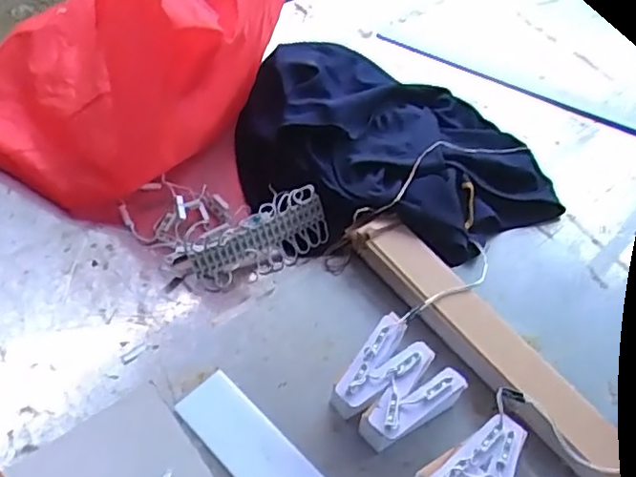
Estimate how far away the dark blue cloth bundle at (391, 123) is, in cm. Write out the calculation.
Opposite edges: (252, 86), (563, 213)
Physical size ≈ 35.8 cm
Apparent size = √((563 − 252)² + (213 − 86)²) = 336 px
Focal length ≈ 630 px
Distance = focal length × physical size ÷ apparent size = 630 × 35.8 ÷ 336 = 67.1 cm
